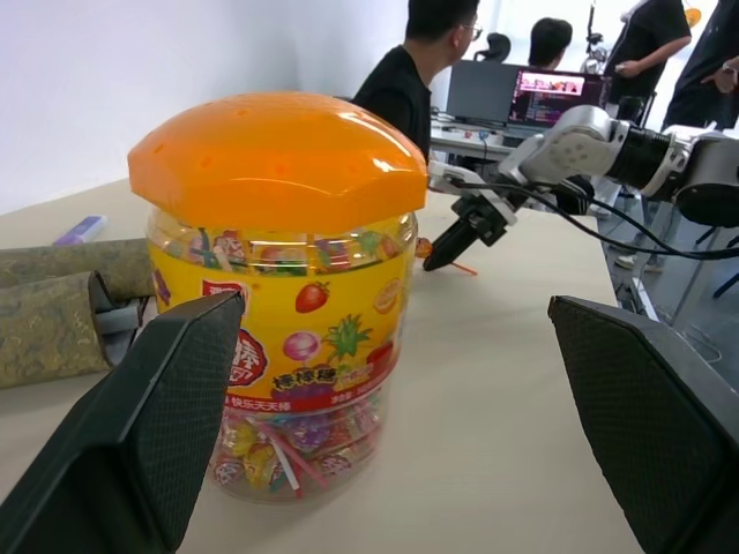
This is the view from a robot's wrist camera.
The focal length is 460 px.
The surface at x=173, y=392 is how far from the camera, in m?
About 0.065 m.
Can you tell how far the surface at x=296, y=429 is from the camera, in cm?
About 22.3 cm.
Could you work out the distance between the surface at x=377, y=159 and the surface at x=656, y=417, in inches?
About 5.3 in.
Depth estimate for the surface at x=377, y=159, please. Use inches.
About 7.0 in.
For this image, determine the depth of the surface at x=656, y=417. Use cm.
About 6.6 cm.
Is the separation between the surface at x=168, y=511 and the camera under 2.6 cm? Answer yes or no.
No.
